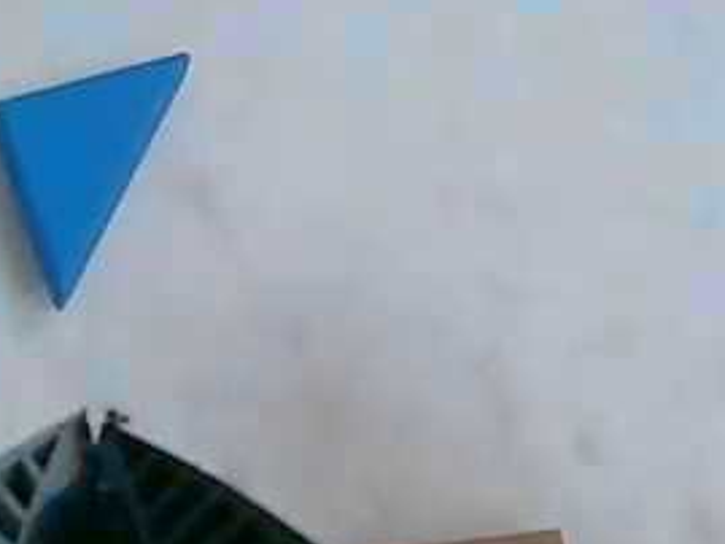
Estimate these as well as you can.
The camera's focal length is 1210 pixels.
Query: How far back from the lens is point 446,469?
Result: roughly 18.9 cm
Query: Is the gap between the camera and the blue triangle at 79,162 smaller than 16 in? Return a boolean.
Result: true
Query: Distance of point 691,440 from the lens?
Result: roughly 20.4 cm
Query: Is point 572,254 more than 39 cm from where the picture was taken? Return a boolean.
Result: false
